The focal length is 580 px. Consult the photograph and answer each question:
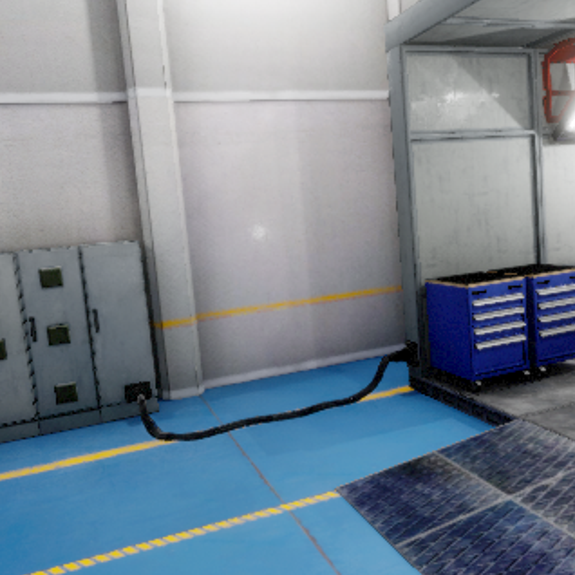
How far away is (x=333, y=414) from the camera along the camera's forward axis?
6.75 m

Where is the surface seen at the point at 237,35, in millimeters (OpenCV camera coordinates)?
(-684, -3523, 8008)

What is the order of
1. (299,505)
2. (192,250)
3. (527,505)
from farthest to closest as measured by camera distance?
(192,250)
(299,505)
(527,505)

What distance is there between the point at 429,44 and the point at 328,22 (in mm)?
2095

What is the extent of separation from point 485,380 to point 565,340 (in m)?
1.07

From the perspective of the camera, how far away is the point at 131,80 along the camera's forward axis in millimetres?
7397

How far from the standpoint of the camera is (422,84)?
22.5ft

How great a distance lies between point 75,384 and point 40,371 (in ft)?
1.37

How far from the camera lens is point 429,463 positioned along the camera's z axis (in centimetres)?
506

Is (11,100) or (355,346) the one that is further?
(355,346)

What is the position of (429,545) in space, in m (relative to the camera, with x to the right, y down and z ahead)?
(0.97, 1.76, 3.98)

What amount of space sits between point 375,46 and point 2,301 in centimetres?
633

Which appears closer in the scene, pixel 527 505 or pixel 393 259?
pixel 527 505

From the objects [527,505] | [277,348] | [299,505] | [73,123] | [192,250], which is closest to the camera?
[527,505]

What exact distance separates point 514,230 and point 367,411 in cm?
309

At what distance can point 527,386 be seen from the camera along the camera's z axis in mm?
6490

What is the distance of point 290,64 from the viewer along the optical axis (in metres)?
8.30

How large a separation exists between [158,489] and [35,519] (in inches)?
40.1

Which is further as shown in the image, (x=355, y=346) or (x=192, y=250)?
(x=355, y=346)

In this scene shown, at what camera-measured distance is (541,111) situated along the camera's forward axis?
750cm

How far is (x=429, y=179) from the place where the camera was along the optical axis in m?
7.01

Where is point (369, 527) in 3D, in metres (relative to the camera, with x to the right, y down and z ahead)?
(0.62, 1.77, 4.32)

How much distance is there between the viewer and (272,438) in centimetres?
622
